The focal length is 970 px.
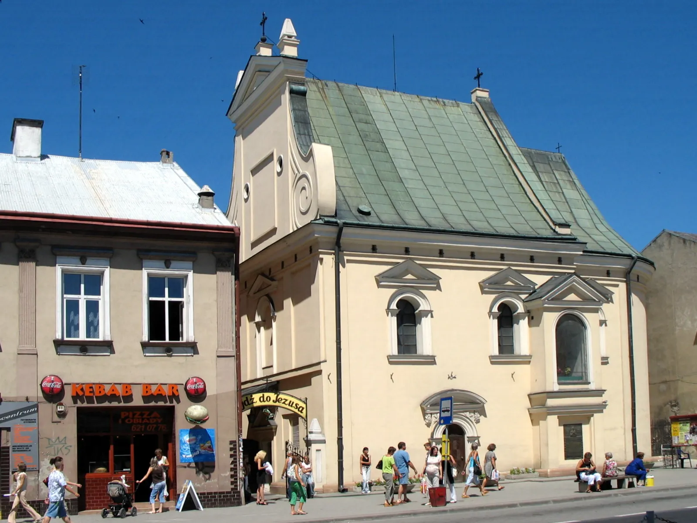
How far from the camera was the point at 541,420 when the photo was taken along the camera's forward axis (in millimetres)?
32812

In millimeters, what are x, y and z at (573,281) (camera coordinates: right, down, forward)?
(7759, 676, 33594)

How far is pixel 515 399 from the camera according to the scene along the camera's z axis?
109ft

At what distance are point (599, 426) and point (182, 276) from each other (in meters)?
15.9

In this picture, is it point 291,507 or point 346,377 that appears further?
point 346,377

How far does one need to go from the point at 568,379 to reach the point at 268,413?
406 inches

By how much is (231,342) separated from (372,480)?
7.15m

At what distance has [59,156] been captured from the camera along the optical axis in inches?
1161

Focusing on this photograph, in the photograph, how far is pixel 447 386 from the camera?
105 feet

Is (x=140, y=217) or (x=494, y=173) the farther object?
(x=494, y=173)

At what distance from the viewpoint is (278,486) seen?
31.8 meters

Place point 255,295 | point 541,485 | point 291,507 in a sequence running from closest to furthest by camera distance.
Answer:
point 291,507 < point 541,485 < point 255,295

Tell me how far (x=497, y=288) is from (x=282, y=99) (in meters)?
10.0

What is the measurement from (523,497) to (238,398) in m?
7.90

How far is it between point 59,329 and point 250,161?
1448cm

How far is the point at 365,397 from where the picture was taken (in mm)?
30641

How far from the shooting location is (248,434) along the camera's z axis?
3509 cm

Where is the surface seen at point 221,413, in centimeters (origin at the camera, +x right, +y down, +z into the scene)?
(-337, 404, 2584)

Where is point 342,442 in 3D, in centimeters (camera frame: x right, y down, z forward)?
(-19, 553, 2981)

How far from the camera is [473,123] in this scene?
39281 millimetres

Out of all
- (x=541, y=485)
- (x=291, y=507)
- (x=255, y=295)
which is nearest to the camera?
(x=291, y=507)

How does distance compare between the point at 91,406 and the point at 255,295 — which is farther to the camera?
the point at 255,295

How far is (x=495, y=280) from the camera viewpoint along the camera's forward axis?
1314 inches
